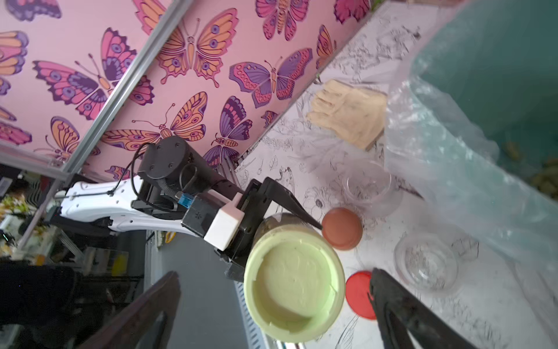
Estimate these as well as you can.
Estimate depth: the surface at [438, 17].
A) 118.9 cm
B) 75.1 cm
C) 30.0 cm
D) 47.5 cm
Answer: D) 47.5 cm
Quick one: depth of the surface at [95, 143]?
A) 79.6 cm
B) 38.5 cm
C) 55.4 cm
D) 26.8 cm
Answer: C) 55.4 cm
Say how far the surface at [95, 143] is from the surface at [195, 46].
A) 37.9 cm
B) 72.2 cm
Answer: A) 37.9 cm
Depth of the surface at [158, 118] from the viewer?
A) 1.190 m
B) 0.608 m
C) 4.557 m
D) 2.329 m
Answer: B) 0.608 m
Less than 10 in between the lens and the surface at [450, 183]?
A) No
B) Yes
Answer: B) Yes
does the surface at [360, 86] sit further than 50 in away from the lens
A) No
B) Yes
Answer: A) No
